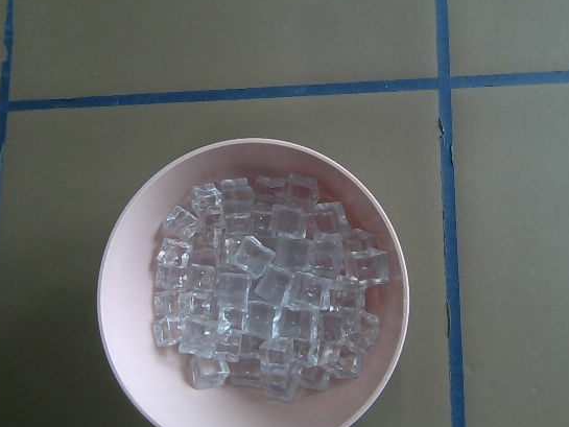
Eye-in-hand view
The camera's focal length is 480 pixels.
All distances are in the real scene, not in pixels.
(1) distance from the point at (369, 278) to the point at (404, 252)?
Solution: about 6.6 cm
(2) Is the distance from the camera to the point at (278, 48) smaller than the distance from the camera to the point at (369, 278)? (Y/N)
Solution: N
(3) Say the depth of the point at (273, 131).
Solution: about 41.9 cm
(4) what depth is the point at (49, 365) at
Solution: about 43.2 cm
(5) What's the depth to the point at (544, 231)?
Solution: about 37.4 cm
